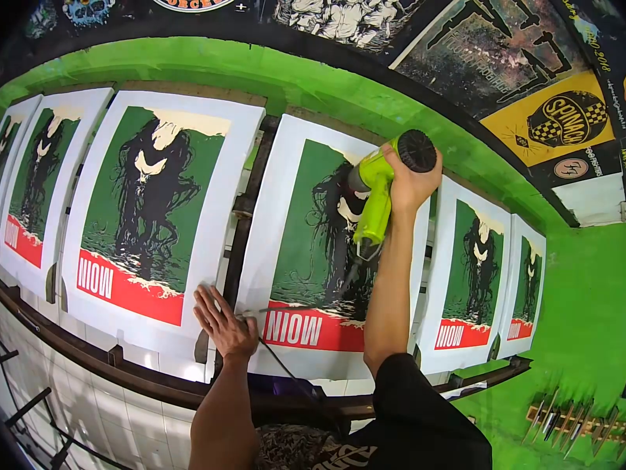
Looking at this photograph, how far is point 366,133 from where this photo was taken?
1.968 feet

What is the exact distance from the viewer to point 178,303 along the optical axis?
44.5 cm

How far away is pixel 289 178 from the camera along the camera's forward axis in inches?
20.33

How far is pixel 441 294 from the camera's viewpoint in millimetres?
621

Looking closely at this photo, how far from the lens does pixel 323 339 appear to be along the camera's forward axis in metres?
0.524

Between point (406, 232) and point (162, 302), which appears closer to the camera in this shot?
point (406, 232)

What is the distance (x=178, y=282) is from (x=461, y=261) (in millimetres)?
782

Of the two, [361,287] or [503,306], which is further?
[503,306]

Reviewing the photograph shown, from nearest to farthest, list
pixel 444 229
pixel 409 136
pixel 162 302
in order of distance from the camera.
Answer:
pixel 409 136 → pixel 162 302 → pixel 444 229

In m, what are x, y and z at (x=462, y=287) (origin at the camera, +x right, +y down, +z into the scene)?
(0.476, 0.166, 0.651)

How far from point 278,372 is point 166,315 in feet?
0.901

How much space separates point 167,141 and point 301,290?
46.5 cm

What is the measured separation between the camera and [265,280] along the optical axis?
1.635 feet

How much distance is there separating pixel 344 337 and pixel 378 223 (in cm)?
33.2

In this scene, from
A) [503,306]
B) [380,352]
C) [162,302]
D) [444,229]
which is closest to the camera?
[380,352]

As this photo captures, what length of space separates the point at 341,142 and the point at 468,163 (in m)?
0.556

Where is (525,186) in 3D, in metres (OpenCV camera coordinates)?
(0.934, -0.224, 0.742)

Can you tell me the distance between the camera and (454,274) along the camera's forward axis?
640mm

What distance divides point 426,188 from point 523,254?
0.913m

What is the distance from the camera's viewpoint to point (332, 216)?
0.549m

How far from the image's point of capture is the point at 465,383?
63.3cm

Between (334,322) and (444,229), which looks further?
(444,229)

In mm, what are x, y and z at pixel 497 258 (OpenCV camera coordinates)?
(698, 83, 714)
